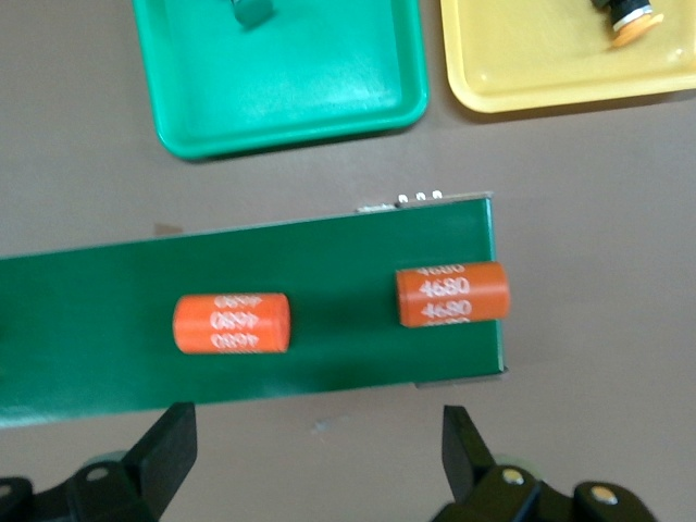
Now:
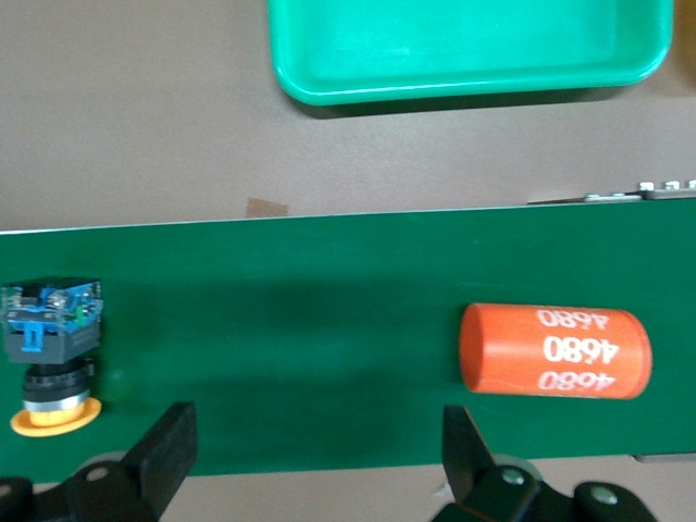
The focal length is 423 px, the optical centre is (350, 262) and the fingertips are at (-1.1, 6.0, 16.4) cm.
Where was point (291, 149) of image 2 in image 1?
[182, 188]
